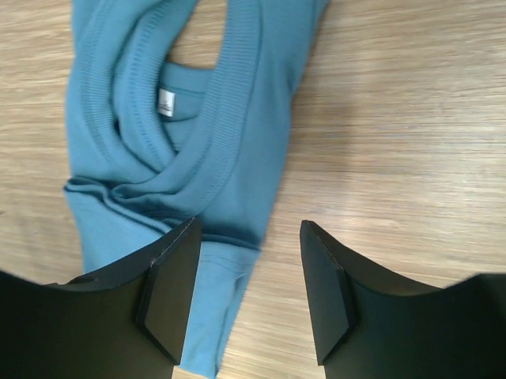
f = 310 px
Question: Measure the sideways offset of the teal cloth at pixel (150,170) from the jaws. Measure in millimeters. Number only. Positive means right.
Answer: -69

